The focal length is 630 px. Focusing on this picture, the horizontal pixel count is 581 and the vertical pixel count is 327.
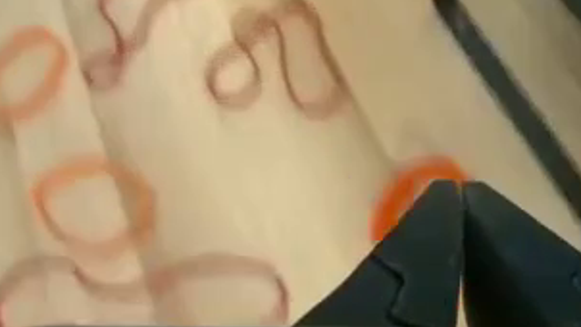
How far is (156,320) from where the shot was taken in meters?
0.331

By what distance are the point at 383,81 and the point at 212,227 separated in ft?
0.397

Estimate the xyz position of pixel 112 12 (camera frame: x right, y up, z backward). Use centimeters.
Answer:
(-11.0, 9.6, -41.2)

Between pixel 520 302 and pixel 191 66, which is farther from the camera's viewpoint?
pixel 191 66

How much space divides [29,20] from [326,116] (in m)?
0.209

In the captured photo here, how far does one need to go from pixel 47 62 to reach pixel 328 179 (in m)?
0.195

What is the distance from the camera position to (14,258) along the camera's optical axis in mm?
361

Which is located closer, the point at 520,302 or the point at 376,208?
the point at 520,302

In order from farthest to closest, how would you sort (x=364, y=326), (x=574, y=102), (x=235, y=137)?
(x=235, y=137) > (x=574, y=102) > (x=364, y=326)

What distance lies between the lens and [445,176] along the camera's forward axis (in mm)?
320

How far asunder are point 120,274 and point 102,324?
0.080ft

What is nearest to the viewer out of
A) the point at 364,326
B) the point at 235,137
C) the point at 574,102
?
the point at 364,326

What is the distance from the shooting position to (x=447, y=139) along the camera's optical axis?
32.7 centimetres

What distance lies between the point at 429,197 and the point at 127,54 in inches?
13.02

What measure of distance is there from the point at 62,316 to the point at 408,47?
22.8 cm

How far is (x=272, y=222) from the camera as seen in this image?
33.4 centimetres

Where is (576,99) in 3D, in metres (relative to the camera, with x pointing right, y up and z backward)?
(0.156, 0.034, -0.317)

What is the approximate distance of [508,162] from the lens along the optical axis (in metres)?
0.314

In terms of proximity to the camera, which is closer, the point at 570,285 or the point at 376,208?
the point at 570,285

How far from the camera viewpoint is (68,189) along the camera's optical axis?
37.0 cm

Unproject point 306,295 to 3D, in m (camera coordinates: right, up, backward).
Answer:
(0.010, -0.064, -0.316)

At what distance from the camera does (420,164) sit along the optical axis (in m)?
0.325

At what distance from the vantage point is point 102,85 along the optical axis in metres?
0.392
